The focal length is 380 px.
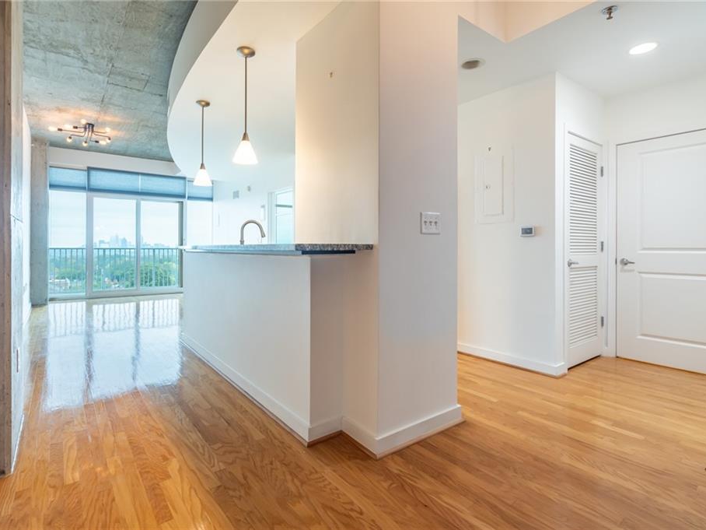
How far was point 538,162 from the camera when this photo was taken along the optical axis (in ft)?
10.8

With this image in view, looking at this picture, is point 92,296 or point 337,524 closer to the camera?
point 337,524

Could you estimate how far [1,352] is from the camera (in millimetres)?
1657

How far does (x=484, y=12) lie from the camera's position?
2590 mm

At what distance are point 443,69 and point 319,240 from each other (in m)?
1.25

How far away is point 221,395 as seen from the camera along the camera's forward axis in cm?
266

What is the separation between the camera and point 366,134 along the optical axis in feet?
6.66

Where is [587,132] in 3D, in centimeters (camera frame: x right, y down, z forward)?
(212, -120, 358)

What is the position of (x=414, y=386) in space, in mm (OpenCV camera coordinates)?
(337, 669, 2130)

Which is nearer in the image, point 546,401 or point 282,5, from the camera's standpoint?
point 282,5

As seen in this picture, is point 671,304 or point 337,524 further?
point 671,304

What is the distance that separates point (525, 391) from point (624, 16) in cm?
253

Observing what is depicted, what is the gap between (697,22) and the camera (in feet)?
8.35

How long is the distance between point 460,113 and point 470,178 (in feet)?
2.22

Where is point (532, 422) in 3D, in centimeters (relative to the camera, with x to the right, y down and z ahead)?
(107, 94, 234)

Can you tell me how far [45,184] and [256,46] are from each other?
620cm

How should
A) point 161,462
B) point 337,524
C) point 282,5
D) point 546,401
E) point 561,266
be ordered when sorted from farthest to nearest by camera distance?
point 561,266
point 546,401
point 282,5
point 161,462
point 337,524

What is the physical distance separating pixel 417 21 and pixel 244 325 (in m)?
2.22

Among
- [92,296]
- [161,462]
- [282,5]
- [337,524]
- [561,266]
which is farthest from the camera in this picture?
[92,296]

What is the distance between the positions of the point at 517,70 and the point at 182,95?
9.80 feet

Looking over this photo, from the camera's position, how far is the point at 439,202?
223 cm

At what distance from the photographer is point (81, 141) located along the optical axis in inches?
269

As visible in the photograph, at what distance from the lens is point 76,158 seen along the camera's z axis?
23.9 ft
